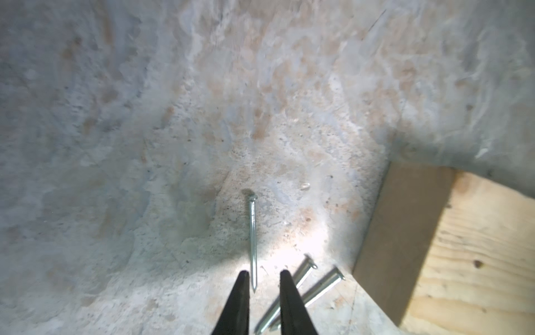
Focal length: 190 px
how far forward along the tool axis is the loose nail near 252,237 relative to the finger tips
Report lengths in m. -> 0.023
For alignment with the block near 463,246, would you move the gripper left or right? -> right
